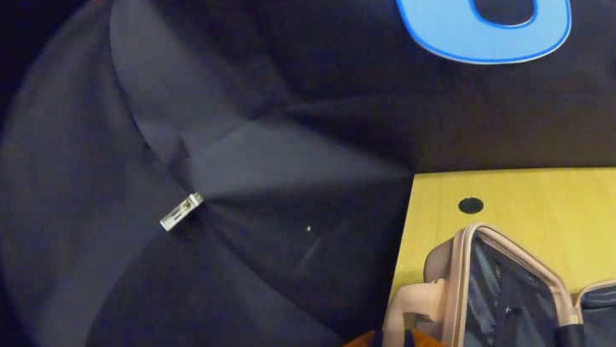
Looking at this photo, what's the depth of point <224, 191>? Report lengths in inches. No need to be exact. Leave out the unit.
18
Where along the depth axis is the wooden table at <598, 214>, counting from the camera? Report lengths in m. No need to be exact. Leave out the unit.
0.28
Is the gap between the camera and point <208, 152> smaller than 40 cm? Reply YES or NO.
NO
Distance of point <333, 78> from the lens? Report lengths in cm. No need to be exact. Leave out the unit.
49
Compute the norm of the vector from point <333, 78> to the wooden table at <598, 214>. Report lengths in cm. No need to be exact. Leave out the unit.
59
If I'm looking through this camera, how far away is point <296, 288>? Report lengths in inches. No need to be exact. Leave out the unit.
20
